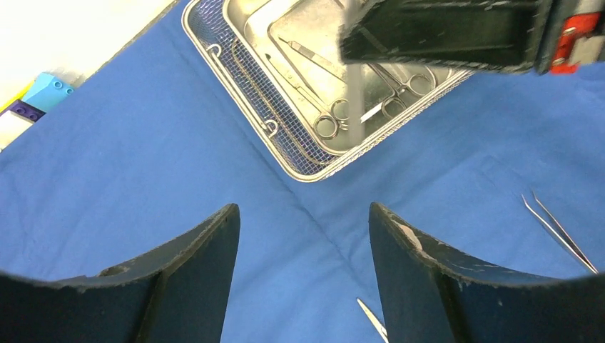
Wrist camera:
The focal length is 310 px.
Tell me: point column 480, row 246 or point column 115, row 277, which is nearer the camera? Format: JSON
=> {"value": "point column 115, row 277"}
Tell me whether point column 534, row 161 is closer to the camera than point column 44, row 256. Format: JSON
=> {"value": true}
From the camera's viewpoint, is point column 100, row 116 closer in than point column 347, row 309? Format: JSON
=> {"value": false}
is the camera less than 200 mm away from point column 310, row 285
Format: JSON
=> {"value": false}
Find the real distance, not the image one, between point column 100, row 116 and point column 480, row 246. I need it in mm. A rough figure will do. Format: JSON
=> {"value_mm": 495}
